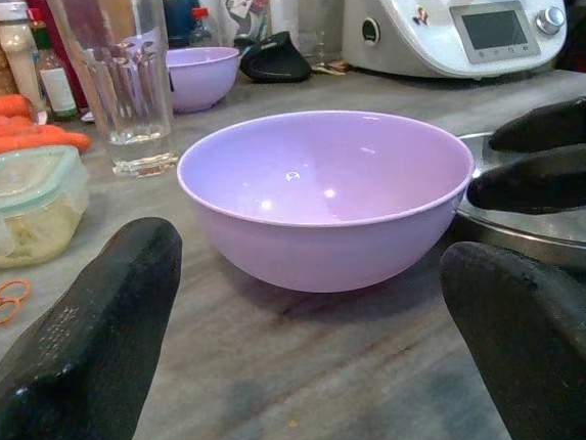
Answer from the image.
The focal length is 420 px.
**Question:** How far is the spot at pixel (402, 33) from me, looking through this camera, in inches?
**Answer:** Approx. 20.5 in.

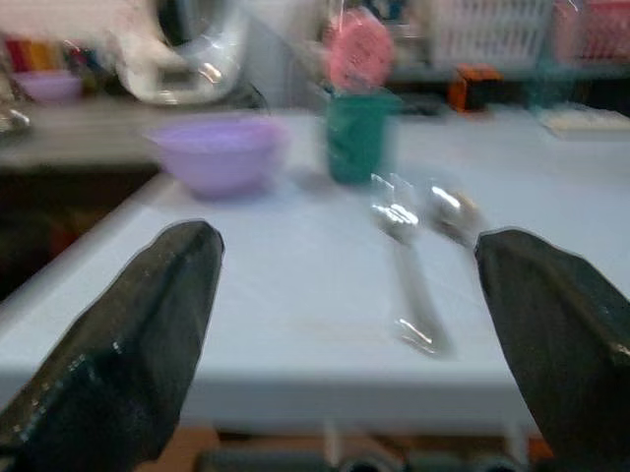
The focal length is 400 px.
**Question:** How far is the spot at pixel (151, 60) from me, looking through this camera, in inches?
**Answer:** Approx. 36.8 in.

